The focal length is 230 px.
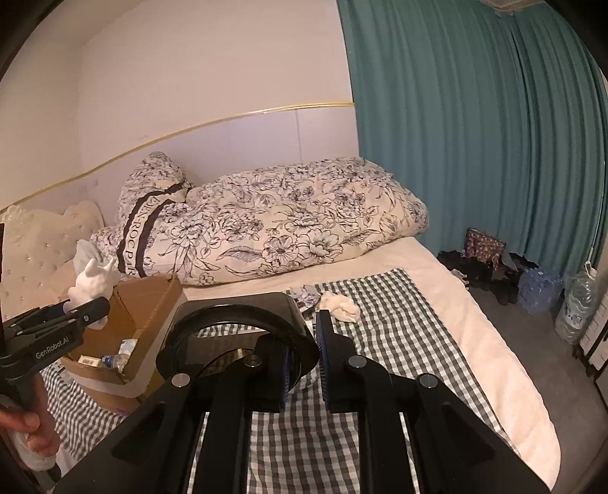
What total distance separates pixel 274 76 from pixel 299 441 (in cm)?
151.0

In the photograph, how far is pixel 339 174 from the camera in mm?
851

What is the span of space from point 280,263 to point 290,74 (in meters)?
1.109

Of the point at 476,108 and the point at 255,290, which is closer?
the point at 255,290

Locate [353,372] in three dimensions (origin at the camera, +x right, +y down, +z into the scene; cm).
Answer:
(1.7, 4.0, 7.2)

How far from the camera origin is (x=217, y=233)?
2.212ft

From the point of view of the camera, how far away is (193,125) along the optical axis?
1.154m

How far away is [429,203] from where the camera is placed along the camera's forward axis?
4.727 feet

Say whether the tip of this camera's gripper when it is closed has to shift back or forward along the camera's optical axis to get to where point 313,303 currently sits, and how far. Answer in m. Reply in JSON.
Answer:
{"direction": "forward", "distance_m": 0.348}

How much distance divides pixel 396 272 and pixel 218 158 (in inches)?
46.35

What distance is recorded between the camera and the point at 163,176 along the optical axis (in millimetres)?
899

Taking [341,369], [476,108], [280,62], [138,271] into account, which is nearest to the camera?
[341,369]

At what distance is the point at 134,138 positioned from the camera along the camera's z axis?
1.147m

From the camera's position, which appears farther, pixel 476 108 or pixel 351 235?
pixel 476 108

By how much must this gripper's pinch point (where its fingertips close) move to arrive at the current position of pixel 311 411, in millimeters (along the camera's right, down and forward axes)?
(11, 205, 176)

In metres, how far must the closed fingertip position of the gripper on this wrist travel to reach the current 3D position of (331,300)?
0.364

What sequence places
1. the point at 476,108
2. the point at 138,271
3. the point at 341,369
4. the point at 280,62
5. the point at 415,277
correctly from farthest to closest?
the point at 476,108, the point at 280,62, the point at 138,271, the point at 415,277, the point at 341,369

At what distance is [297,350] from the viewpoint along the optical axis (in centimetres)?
9.7

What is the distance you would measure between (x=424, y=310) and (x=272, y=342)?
447mm

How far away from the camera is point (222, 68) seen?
100.0cm

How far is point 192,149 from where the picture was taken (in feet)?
3.980

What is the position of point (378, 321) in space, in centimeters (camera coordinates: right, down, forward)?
(15.5, 13.6, 45.6)

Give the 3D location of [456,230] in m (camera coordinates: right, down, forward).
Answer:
(1.214, -0.194, 1.576)

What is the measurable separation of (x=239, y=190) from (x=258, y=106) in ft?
2.209

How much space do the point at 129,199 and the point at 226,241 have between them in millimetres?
588

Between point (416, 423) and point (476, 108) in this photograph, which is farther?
point (476, 108)

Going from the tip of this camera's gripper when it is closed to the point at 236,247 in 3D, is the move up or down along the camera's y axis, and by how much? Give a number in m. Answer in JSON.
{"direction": "up", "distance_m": 0.058}
